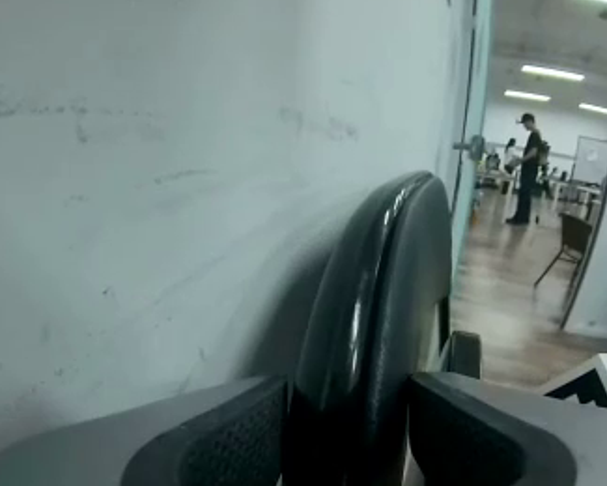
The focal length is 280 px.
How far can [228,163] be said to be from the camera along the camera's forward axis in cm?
9.4

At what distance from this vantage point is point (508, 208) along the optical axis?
3791 millimetres

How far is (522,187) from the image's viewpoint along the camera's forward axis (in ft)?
11.43

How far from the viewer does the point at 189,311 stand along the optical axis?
0.300ft

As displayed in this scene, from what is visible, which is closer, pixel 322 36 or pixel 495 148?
pixel 322 36

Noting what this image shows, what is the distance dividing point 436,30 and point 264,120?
1.871 feet

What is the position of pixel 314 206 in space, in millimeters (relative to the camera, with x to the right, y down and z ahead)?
(6, -21, 158)

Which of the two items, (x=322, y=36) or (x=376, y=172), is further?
(x=376, y=172)

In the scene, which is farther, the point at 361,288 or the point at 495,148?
the point at 495,148

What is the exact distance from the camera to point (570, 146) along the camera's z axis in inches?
134.47

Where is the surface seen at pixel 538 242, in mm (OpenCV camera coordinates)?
(3000, -3, 2885)

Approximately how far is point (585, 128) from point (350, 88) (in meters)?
5.91

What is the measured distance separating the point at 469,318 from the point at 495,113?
4.34 metres

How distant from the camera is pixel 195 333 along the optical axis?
3.73 inches

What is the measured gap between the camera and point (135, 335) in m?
0.07

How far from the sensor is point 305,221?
0.496 feet

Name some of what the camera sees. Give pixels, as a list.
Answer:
- padded backrest [385, 322]

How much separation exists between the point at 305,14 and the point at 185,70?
0.07 meters
